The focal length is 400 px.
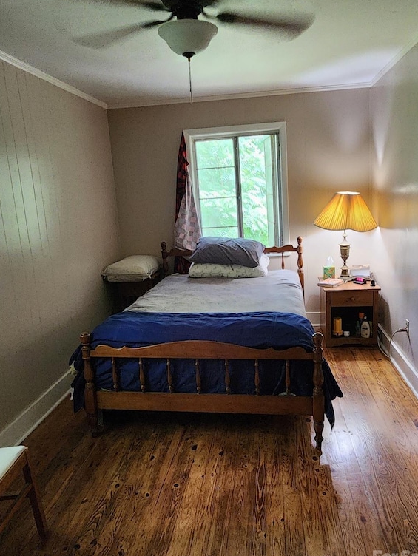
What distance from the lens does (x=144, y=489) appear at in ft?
6.64

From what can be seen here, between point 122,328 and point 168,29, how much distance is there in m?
1.60

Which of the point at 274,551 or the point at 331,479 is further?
the point at 331,479

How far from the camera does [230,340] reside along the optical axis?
2303 millimetres

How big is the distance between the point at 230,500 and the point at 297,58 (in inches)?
113

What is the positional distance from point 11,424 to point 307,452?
1773mm

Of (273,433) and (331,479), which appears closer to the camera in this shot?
(331,479)

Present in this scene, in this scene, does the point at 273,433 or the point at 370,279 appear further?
the point at 370,279

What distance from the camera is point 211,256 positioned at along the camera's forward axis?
3.74m

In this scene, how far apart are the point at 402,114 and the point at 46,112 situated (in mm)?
2604

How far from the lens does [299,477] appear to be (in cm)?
204

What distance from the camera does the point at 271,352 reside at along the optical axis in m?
2.18

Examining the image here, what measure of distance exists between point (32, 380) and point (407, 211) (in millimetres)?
2856

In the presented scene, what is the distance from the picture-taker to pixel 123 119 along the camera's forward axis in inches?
161

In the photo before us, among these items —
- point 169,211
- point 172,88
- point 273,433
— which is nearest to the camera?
point 273,433

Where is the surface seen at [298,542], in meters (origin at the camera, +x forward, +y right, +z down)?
(1.66, 0.37, 1.10)

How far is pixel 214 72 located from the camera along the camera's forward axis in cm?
313

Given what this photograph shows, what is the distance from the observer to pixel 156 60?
2.76 meters

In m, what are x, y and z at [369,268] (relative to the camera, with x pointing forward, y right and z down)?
(3.88, 1.55, -0.09)

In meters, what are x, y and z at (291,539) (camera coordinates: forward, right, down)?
(1.68, 0.35, 1.09)

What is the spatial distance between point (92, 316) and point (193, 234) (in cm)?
129

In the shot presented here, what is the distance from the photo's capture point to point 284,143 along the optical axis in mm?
3900

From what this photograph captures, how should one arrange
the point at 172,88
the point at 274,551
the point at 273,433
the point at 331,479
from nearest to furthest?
the point at 274,551, the point at 331,479, the point at 273,433, the point at 172,88
